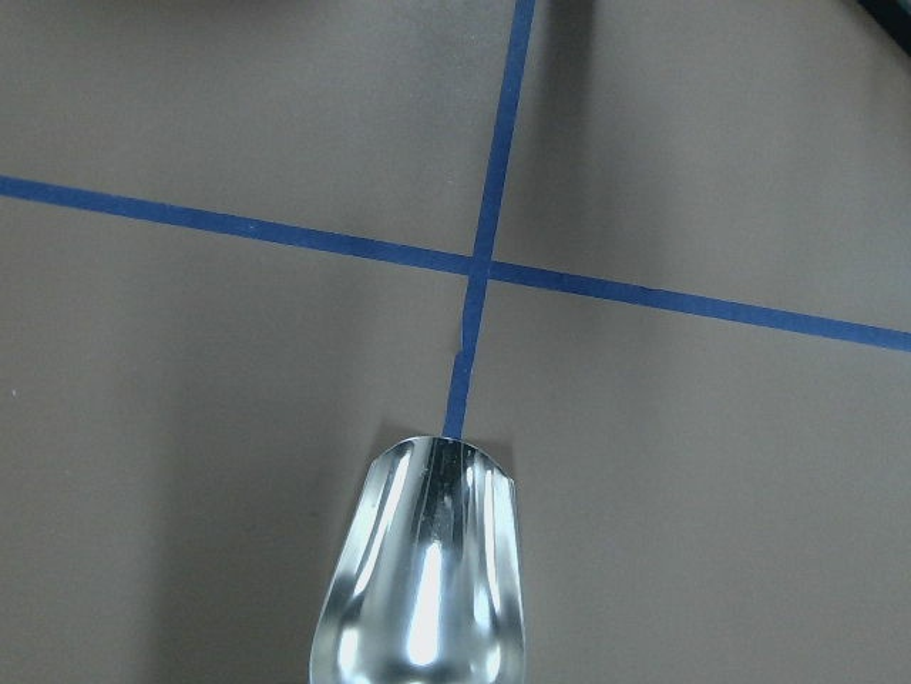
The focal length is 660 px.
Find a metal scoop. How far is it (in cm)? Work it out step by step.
Position in the image: (422, 609)
Edges: (339, 560), (518, 560)
Apparent size = 518 - 339 = 179 px
Physical size ≈ 8.7 cm
Distance = focal length * physical size / apparent size = 660 * 8.7 / 179 = 32.1 cm
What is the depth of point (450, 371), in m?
0.34
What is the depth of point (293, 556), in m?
0.33
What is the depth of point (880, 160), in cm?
35.4
